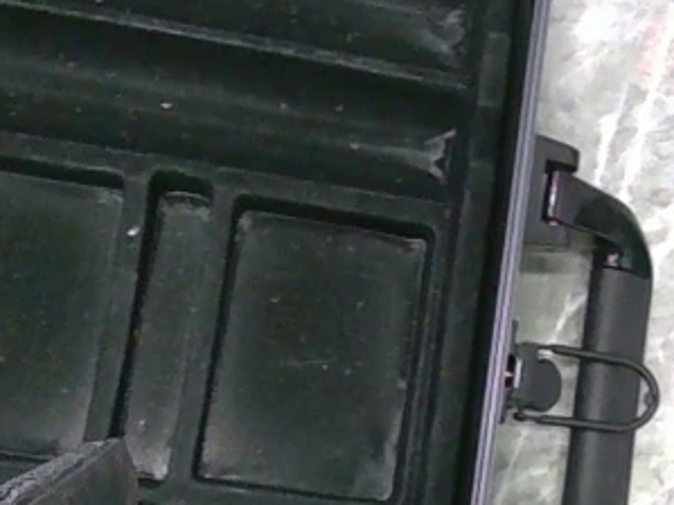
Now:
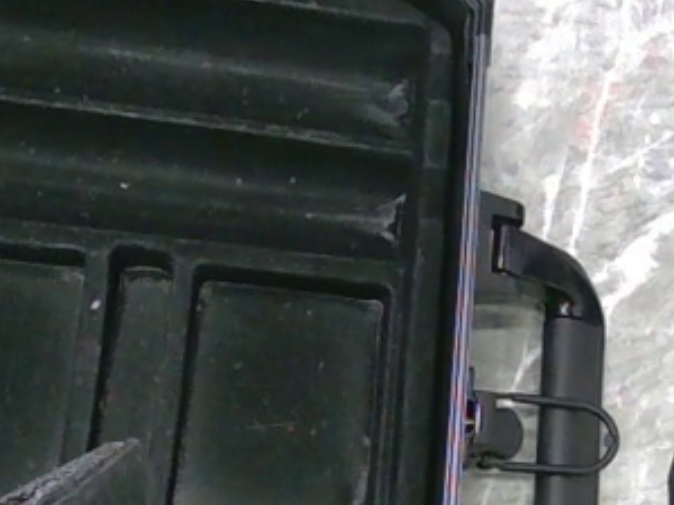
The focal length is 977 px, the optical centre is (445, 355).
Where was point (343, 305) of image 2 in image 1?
[385, 242]
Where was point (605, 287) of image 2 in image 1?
[656, 236]
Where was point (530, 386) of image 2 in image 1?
[572, 336]
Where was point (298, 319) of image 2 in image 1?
[339, 254]
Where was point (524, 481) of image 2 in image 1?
[558, 432]
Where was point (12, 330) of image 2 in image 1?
[48, 252]
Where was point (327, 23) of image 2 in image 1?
out of view
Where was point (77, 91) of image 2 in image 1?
[119, 2]
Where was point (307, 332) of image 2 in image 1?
[347, 269]
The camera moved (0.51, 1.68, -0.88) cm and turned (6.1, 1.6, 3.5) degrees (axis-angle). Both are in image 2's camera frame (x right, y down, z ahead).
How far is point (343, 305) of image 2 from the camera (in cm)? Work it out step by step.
Same point in image 1: (385, 242)
Lens distortion: small
With the camera's turn undone = (385, 242) rotated by (-6.1, -1.6, -3.5) degrees = (354, 351)
Shift in y = 351 − 305 = 46 px
Pixels from centre = 351 − 355 = -4 px
Depth = (focal length × move down − pixels from centre × move ahead) ÷ shift = (977 × 1.68 − (-4) × (-0.88)) ÷ 46 = (1641.36 − 3.52) ÷ 46 = 1637.84 ÷ 46 = 35.6 cm
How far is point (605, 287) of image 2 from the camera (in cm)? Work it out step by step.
Same point in image 1: (656, 236)
Lens distortion: small
With the camera's turn undone = (656, 236) rotated by (-6.1, -1.6, -3.5) degrees = (622, 329)
Shift in y = 329 − 287 = 42 px
Pixels from centre = 329 − 355 = -26 px
Depth = (focal length × move down − pixels from centre × move ahead) ÷ shift = (977 × 1.68 − (-26) × (-0.88)) ÷ 42 = (1641.36 − 22.88) ÷ 42 = 1618.48 ÷ 42 = 38.5 cm
